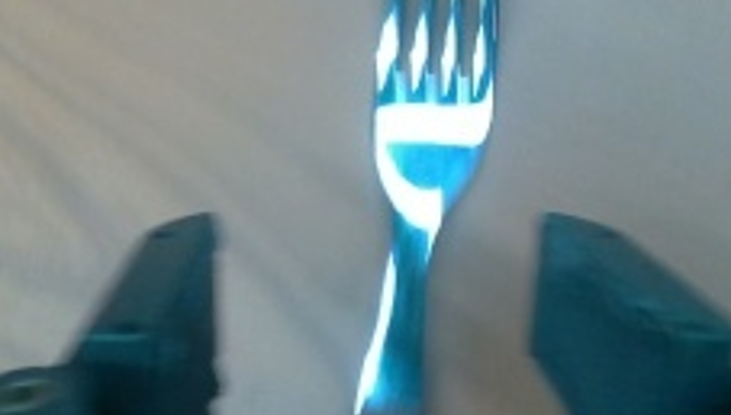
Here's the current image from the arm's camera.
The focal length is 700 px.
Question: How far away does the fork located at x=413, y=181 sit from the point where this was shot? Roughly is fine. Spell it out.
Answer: Fifteen centimetres.

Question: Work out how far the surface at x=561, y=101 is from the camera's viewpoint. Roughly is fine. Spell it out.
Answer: Fifteen centimetres.

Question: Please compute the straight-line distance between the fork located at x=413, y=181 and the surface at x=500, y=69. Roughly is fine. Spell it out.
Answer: Three centimetres.

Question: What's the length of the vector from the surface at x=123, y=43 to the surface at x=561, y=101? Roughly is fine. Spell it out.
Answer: Ten centimetres.

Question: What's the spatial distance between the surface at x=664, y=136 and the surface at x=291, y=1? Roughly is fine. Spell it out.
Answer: Eight centimetres.

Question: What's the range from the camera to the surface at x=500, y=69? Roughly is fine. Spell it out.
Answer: Fifteen centimetres.

